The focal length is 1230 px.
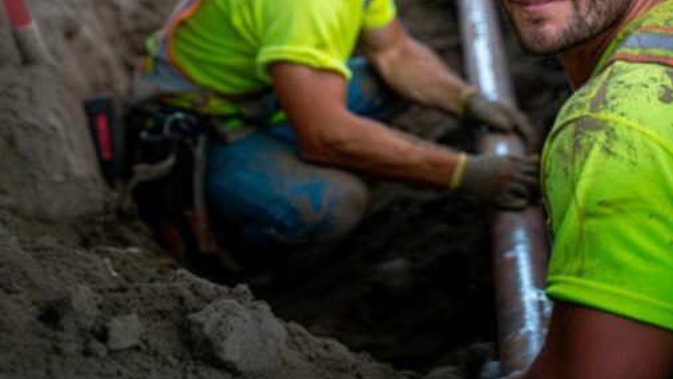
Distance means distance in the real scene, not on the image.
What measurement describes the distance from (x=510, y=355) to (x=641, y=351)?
42.8 inches

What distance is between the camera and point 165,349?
2.84 metres

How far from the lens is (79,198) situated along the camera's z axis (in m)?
4.33

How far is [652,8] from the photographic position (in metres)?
2.79

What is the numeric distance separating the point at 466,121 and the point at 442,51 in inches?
43.0

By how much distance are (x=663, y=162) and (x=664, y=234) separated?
14 cm

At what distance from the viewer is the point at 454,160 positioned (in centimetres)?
446

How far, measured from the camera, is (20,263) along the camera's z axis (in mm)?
2955

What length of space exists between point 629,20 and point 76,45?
9.64ft

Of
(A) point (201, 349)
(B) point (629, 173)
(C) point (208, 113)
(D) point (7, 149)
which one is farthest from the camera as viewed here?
(C) point (208, 113)

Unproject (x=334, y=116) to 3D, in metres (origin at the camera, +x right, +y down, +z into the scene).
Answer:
(-0.01, -0.26, 4.44)

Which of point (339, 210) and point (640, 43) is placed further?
point (339, 210)

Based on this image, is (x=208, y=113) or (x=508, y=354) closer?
(x=508, y=354)

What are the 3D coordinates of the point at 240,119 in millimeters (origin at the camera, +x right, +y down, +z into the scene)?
(-393, -287, 5008)

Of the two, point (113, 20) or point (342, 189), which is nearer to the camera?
point (342, 189)

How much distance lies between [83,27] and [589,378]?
344 cm

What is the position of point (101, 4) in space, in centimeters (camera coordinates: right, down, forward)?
(-112, -88, 578)

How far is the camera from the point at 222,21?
4.72m

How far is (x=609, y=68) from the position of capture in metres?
2.59

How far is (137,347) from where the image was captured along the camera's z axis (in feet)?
9.15

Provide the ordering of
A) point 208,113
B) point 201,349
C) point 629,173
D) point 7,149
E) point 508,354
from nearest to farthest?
point 629,173 < point 201,349 < point 508,354 < point 7,149 < point 208,113

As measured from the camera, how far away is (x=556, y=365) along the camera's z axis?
247 cm

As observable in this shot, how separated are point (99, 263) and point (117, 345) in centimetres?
53
